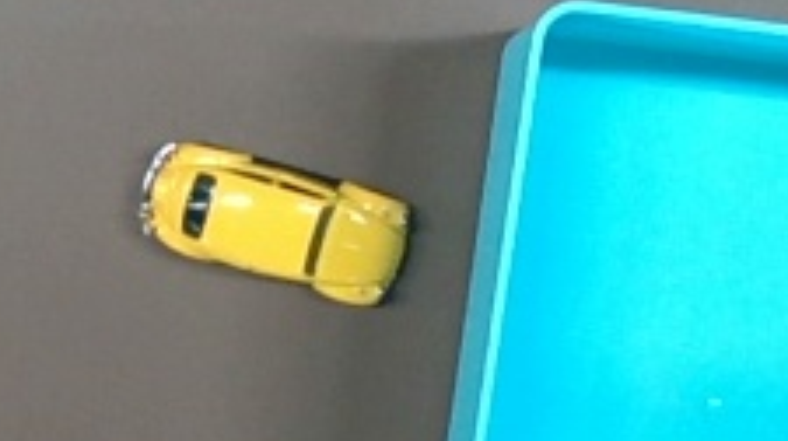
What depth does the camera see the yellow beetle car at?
approximately 21.2 in
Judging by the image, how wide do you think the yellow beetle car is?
approximately 1.7 in
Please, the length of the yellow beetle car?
approximately 4.2 in
